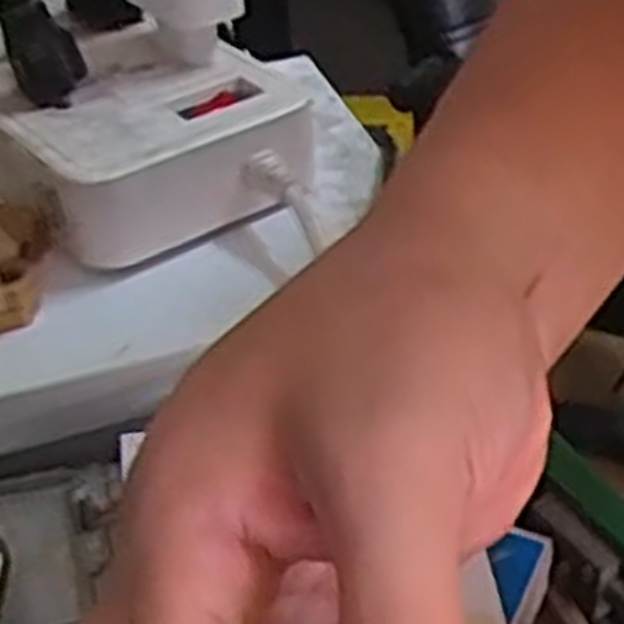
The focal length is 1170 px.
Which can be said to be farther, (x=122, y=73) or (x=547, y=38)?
(x=122, y=73)

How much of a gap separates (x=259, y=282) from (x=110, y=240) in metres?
0.055

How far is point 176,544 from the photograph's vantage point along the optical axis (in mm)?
212

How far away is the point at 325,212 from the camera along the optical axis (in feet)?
1.470

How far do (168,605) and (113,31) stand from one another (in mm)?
333

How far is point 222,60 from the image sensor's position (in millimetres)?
468

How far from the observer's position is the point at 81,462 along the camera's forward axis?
0.402 metres

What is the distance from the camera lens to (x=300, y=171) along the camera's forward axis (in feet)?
1.461

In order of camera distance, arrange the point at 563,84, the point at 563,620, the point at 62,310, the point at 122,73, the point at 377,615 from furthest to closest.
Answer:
the point at 122,73 → the point at 62,310 → the point at 563,620 → the point at 563,84 → the point at 377,615

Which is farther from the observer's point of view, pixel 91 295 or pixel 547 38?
pixel 91 295

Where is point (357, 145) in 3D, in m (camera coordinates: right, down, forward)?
(0.019, -0.069, 0.491)

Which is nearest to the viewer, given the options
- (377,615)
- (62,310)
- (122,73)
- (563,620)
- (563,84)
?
(377,615)

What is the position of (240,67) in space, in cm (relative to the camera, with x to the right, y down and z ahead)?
(-2.7, -9.5, 46.8)

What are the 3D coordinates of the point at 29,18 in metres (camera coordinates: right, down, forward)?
(-0.099, -0.103, 0.430)

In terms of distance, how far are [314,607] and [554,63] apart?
149mm

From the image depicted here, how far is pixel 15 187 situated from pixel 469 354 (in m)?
0.273

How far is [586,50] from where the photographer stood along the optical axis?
0.304 metres

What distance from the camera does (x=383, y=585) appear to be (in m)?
0.195

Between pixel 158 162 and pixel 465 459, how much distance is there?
0.233m

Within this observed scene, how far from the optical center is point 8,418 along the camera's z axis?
38.3 cm

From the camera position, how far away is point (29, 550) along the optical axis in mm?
376

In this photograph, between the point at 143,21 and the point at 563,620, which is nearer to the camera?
the point at 563,620

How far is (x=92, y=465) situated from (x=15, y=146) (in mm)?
119
